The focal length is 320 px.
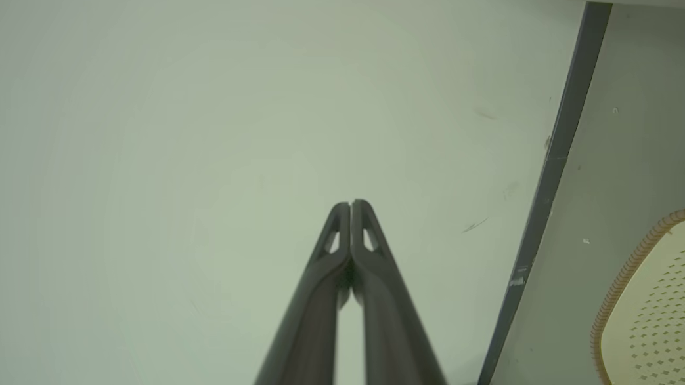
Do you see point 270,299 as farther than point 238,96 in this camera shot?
Yes

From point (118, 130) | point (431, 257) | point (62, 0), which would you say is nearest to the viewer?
point (62, 0)

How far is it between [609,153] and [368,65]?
1.380 ft

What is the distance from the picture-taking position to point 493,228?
72.6 centimetres

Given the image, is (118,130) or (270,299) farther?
(270,299)

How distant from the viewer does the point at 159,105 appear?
19.40 inches

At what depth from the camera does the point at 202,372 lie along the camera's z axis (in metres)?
0.880

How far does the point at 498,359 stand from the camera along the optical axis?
1021 mm

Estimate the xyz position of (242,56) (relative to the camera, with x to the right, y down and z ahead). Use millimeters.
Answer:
(-144, -196, 474)

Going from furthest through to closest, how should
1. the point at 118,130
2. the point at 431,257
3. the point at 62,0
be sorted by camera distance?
the point at 431,257, the point at 118,130, the point at 62,0

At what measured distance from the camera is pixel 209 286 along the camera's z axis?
71.1cm

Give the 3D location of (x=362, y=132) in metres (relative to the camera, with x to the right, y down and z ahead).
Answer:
(0.036, -0.101, 0.564)

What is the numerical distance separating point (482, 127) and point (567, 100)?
0.152m

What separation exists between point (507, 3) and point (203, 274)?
729mm

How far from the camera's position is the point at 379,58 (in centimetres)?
50.2

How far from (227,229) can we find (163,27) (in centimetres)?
35.9

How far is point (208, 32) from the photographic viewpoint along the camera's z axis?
450 millimetres

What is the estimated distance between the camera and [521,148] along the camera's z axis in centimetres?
62.0

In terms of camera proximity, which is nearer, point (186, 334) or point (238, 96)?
point (238, 96)

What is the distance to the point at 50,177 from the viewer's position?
524 mm

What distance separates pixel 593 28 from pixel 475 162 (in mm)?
271

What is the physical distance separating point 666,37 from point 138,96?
73.4cm

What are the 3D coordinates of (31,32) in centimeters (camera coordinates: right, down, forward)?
(-41.2, -21.3, 41.3)
